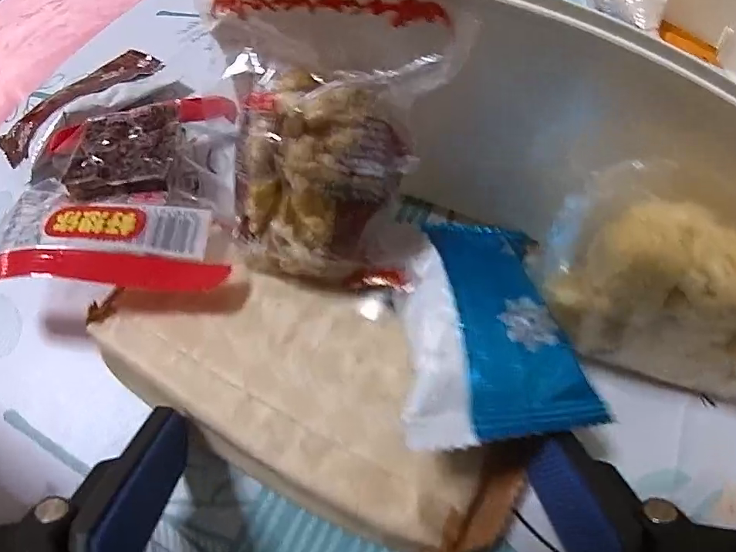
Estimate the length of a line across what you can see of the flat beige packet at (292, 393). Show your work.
Real size: about 5.6 cm
Opposite edges: (247, 473), (350, 294)
Size in the image = sqrt((350 - 247)^2 + (473 - 294)^2) = 207 px
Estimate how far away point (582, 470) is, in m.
0.08
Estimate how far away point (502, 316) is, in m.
0.11
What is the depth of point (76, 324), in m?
0.14
